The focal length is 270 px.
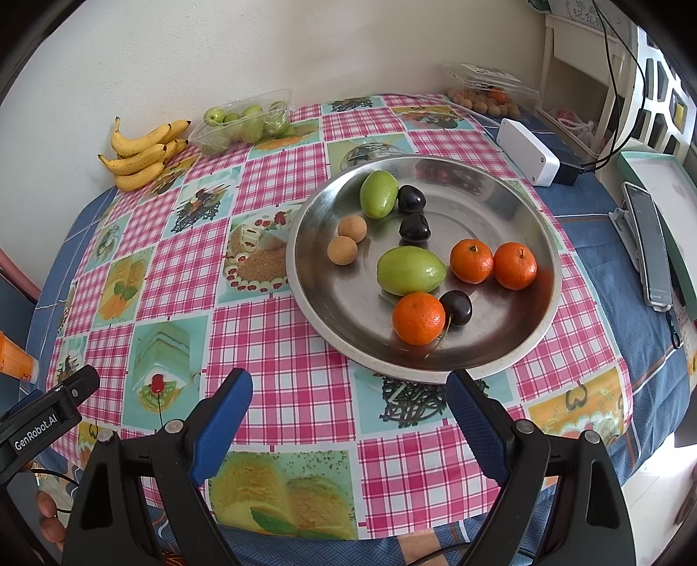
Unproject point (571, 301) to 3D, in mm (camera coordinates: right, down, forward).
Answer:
(207, 2, 182)

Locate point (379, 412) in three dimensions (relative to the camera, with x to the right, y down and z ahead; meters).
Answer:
(0.022, 0.077, 0.170)

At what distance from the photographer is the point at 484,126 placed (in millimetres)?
329

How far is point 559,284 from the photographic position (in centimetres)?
15.9

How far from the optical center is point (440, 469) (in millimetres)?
141

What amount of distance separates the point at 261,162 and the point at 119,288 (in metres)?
0.274

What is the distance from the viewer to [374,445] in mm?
157

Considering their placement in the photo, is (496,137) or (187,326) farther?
(496,137)

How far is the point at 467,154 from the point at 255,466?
41.2cm

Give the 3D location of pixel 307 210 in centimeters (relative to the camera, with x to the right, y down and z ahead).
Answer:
(-3.5, -7.9, 22.8)

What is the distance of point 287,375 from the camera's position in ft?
0.627

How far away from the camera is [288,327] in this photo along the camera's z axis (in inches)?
8.31

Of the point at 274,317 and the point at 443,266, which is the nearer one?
the point at 443,266

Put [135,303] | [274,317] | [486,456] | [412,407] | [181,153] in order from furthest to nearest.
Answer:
1. [181,153]
2. [135,303]
3. [274,317]
4. [412,407]
5. [486,456]

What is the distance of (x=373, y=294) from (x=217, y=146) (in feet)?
1.235

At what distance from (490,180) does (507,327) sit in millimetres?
151

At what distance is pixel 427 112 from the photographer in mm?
368

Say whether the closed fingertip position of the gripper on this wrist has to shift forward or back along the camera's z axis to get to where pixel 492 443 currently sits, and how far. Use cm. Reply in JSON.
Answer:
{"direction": "back", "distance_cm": 6.4}

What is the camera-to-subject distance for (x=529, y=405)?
0.150 metres

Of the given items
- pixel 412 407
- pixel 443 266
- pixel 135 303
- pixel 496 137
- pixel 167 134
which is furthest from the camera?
pixel 167 134

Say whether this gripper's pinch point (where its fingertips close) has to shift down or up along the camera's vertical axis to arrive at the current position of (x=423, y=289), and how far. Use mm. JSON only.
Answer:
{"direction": "up", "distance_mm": 44}

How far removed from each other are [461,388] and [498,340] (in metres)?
0.107

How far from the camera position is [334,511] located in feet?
0.443

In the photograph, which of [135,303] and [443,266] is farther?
[135,303]

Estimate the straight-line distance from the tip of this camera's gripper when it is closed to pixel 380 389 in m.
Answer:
0.060

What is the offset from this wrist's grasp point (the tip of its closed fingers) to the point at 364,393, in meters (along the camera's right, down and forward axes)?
(0.011, 0.030, 0.050)

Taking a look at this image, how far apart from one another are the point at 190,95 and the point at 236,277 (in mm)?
473
